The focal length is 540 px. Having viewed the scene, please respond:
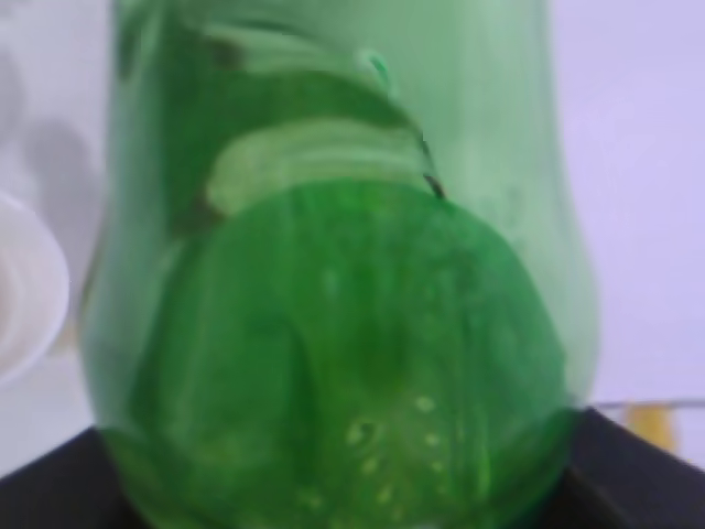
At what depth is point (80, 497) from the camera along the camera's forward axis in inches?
2.37

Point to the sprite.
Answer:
[342, 297]

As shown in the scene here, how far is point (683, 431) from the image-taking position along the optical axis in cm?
34.7

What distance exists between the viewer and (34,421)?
0.957 ft

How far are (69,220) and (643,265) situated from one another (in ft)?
1.165

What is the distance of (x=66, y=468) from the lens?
0.067 m

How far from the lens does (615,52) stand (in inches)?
14.00

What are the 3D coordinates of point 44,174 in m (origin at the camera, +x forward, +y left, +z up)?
(0.312, 0.177, 0.040)

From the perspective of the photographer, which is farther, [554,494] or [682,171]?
[682,171]

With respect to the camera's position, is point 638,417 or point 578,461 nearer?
point 578,461

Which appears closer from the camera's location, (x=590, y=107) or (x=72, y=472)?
(x=72, y=472)

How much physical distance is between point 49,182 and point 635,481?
33.1 centimetres

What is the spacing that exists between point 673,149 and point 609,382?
0.514ft

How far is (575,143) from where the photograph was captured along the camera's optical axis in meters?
0.367

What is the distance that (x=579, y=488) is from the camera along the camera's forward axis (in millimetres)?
61

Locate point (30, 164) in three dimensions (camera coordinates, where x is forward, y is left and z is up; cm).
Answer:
(30.8, 18.3, 4.5)

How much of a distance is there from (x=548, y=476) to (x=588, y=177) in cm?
33.7

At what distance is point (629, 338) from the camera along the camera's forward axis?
35.7 cm
